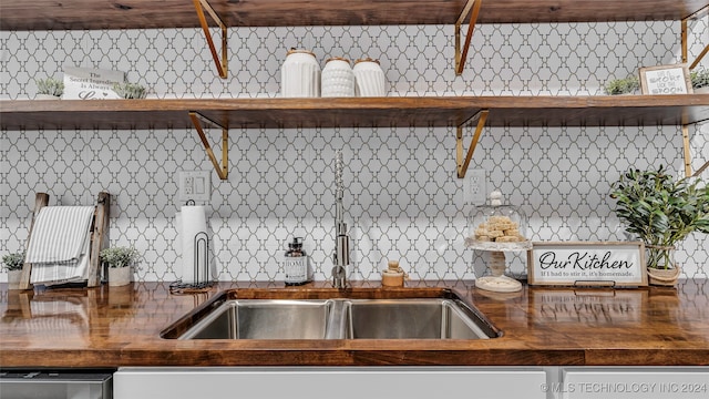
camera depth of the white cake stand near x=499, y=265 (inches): 70.9
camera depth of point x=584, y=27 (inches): 75.9
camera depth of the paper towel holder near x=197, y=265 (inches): 72.3
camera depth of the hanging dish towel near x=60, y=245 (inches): 72.4
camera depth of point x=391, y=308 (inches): 68.7
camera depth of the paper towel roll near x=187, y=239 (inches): 72.7
